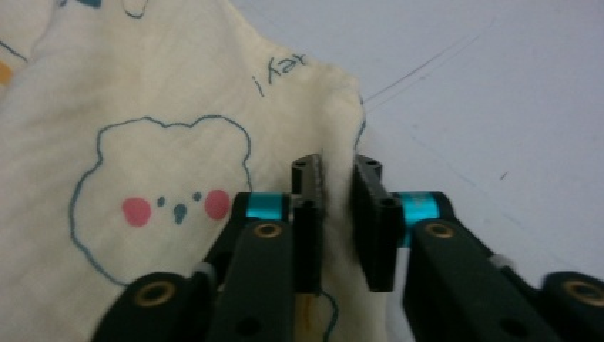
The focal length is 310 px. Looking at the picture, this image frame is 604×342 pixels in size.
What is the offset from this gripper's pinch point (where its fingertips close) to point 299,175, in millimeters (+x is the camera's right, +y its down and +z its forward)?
(-9, -7, -21)

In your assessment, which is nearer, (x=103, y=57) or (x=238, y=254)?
(x=238, y=254)

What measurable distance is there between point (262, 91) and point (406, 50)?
7.7cm

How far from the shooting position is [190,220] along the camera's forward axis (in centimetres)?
10.3

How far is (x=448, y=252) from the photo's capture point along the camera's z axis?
0.204 feet

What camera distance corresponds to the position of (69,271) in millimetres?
93

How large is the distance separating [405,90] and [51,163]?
14.2 centimetres

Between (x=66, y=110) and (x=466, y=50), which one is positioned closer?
(x=66, y=110)

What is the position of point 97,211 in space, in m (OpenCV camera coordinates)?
(-0.067, 0.013, 0.102)

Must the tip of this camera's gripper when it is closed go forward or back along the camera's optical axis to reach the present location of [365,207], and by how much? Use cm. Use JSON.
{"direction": "back", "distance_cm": 3.2}

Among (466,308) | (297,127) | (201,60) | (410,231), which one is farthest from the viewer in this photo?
(201,60)

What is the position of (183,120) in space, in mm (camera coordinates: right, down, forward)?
(-47, -20, 123)

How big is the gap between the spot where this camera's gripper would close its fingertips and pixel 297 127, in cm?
2.7

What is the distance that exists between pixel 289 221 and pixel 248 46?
0.10 m

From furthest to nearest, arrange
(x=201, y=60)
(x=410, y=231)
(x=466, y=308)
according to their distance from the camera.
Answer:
1. (x=201, y=60)
2. (x=410, y=231)
3. (x=466, y=308)

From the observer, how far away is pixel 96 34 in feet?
0.47

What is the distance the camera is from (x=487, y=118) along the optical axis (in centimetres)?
13.1

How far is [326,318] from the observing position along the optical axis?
8.3 cm

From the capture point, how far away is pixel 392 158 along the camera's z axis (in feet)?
0.40

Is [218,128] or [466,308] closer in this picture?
[466,308]

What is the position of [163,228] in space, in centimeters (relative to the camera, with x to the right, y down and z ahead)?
(-4.6, 1.9, 10.2)

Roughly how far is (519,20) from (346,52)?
0.319 ft

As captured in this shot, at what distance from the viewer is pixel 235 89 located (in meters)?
0.13

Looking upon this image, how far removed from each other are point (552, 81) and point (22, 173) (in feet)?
0.71

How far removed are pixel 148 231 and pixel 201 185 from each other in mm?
22

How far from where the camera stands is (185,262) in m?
0.10

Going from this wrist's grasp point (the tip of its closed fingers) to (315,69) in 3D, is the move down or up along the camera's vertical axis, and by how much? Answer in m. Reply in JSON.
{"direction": "up", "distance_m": 0.049}
